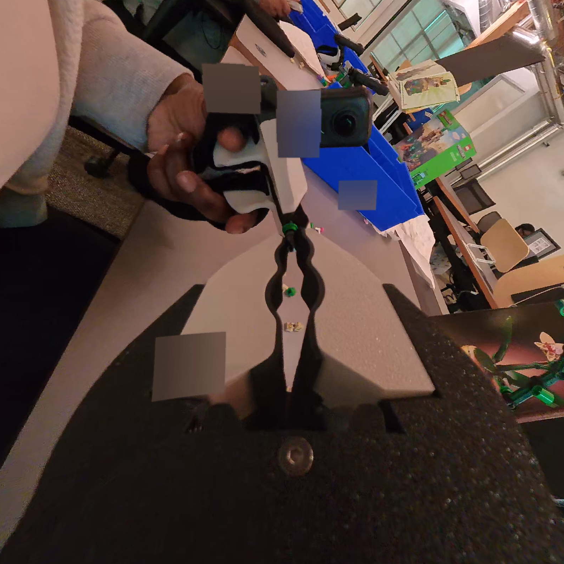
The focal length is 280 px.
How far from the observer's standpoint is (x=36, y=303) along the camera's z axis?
0.909 ft

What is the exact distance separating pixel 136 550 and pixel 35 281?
1.047 feet

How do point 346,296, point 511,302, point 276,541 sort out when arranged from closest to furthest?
point 276,541 → point 346,296 → point 511,302

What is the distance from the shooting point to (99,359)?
18.3cm

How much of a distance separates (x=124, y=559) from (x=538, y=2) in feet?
19.704

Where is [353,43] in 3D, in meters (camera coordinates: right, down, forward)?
(0.283, -0.944, 1.024)

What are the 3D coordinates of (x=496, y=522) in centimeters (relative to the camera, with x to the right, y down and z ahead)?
(3.2, 3.5, 4.4)

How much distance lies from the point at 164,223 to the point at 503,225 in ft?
7.599

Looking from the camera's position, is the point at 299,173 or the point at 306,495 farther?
the point at 299,173

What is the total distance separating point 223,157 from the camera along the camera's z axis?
15.7cm

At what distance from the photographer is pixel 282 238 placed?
0.119 metres

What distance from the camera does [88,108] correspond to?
0.224 meters

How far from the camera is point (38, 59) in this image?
5.87 inches

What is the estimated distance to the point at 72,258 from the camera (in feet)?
1.033

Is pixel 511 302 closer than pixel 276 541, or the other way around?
pixel 276 541

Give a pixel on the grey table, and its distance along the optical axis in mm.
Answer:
(186, 250), 259 mm

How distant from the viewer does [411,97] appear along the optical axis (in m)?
0.942

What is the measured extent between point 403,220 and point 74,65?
23.45 inches
